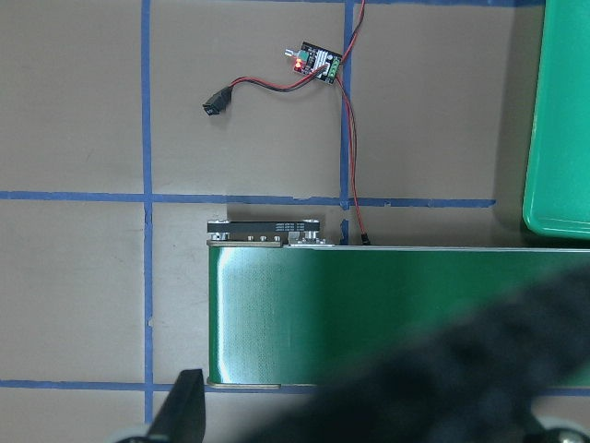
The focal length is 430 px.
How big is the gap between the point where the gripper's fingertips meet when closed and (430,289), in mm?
325

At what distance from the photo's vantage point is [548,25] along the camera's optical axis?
48.5cm

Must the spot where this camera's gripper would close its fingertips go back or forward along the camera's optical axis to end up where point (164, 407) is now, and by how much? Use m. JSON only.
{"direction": "back", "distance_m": 0.040}

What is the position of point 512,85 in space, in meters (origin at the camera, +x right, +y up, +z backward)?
(0.257, 0.165, -0.511)

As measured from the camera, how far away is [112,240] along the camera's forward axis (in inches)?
20.64

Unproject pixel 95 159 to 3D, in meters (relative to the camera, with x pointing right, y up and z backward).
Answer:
(-0.245, 0.077, -0.517)

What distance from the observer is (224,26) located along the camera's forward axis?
0.505 metres

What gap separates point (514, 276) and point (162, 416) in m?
0.434

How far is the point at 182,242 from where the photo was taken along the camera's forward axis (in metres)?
0.524

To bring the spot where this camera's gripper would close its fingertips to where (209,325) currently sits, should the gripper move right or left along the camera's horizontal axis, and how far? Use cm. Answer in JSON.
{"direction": "left", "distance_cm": 10.7}

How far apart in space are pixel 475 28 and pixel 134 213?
0.465 metres

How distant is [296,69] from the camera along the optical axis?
1.659 feet

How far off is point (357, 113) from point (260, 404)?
0.381 meters

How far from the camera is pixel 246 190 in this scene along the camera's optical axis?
520mm

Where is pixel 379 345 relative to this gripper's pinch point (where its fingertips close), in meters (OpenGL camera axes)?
(0.076, -0.074, -0.301)

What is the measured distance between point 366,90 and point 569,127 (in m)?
0.248

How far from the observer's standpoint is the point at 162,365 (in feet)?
1.756

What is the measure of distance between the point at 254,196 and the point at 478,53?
316 mm

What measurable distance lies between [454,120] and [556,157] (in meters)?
0.130

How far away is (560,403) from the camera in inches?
21.26

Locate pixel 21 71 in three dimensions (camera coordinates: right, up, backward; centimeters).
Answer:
(-33.0, 18.1, -50.9)

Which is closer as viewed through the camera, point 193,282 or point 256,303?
point 256,303

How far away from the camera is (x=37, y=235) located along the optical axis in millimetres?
524

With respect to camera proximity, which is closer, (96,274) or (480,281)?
(480,281)

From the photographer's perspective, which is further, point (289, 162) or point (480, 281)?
point (289, 162)
